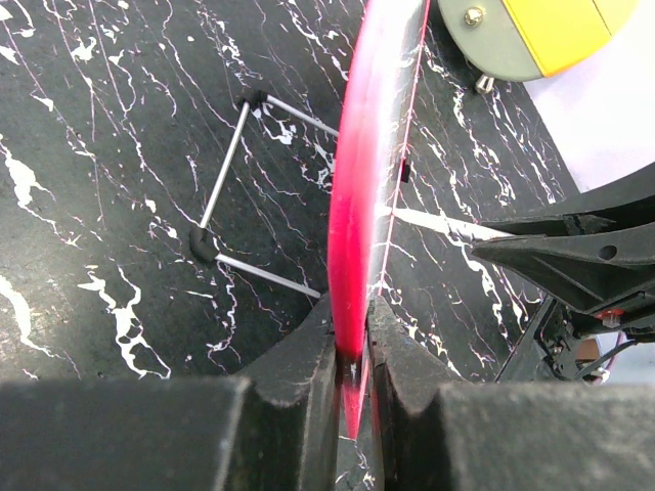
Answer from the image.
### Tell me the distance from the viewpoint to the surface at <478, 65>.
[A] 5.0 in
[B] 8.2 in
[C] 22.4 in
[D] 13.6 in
[C] 22.4 in

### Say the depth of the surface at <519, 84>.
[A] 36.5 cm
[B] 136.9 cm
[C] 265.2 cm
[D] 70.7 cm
[D] 70.7 cm

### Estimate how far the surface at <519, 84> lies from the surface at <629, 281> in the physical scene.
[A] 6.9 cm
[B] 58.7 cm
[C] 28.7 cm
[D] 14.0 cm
[B] 58.7 cm

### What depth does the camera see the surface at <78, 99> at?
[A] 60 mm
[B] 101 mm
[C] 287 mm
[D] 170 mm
[C] 287 mm

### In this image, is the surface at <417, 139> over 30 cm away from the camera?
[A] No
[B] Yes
[B] Yes

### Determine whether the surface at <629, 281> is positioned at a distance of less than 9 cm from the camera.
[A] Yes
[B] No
[B] No

